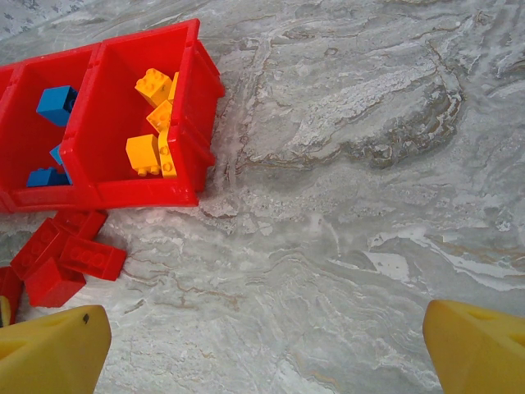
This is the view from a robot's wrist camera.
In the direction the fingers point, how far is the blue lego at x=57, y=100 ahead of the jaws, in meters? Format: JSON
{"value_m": 0.301}
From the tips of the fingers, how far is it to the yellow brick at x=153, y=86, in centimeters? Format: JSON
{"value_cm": 32.8}
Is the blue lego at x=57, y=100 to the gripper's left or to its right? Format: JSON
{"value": "left"}
